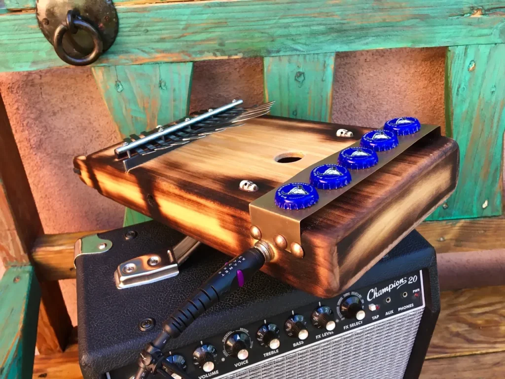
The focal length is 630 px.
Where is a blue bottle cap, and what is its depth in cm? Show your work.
Position in the image: (330, 176)
Edges: (310, 177), (350, 176)
Size in pixels = √((350 - 310)² + (177 - 176)²) = 40 px
Actual size ≈ 3.2 cm
Depth = focal length · actual size / size in pixels = 630 · 3.2 / 40 = 50.4 cm
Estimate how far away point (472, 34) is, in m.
0.753
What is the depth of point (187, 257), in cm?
60.6
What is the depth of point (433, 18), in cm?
74.6
